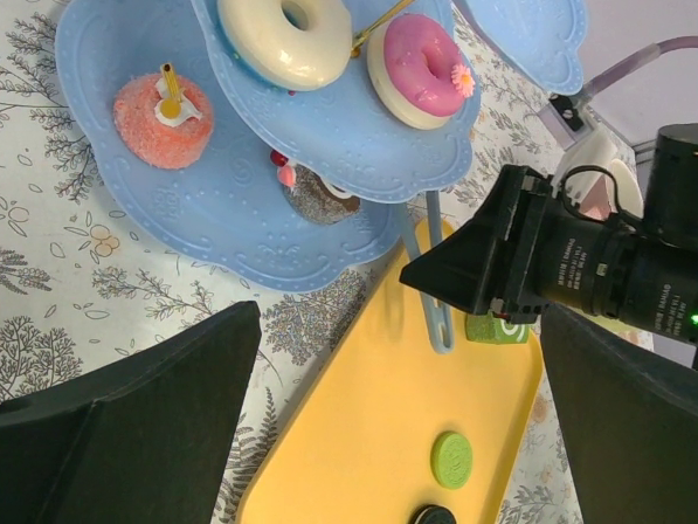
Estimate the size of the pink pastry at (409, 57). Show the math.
Real span ~ 6.1 cm
Edge pixels: (387, 24), (448, 117)
Apparent span = sqrt((448 - 387)**2 + (117 - 24)**2) = 111 px
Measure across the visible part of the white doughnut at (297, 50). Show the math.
Real span ~ 6.2 cm
Edge pixels: (223, 26), (351, 26)
Apparent span = 351 - 223 = 128 px
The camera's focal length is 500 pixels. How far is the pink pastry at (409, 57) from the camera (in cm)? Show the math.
Depth = focal length * real span / apparent span = 500 * 6.1 / 111 = 27.5 cm
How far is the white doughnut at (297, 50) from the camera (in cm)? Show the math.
Depth = focal length * real span / apparent span = 500 * 6.2 / 128 = 24.2 cm
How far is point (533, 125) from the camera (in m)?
0.646
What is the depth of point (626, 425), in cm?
9.3
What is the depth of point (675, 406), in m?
0.076
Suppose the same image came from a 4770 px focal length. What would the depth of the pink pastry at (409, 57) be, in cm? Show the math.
Depth = focal length * real span / apparent span = 4770 * 6.1 / 111 = 262.1 cm
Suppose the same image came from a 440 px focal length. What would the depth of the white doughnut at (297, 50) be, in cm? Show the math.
Depth = focal length * real span / apparent span = 440 * 6.2 / 128 = 21.3 cm
